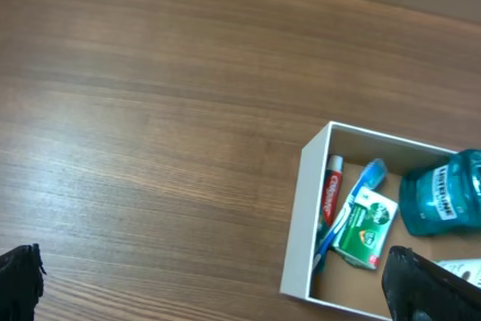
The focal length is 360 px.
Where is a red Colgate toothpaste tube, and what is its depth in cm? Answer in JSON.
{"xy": [335, 164], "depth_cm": 46.2}
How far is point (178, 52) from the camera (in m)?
0.53
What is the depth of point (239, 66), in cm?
53.0
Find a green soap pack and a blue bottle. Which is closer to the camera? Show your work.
Green soap pack: pixel (359, 242), depth ≈ 41.9 cm
Blue bottle: pixel (454, 195), depth ≈ 36.8 cm
Depths: 36.8 < 41.9
Closer: blue bottle
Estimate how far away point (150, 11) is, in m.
0.55
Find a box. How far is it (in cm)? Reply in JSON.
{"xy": [344, 288], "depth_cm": 42.8}
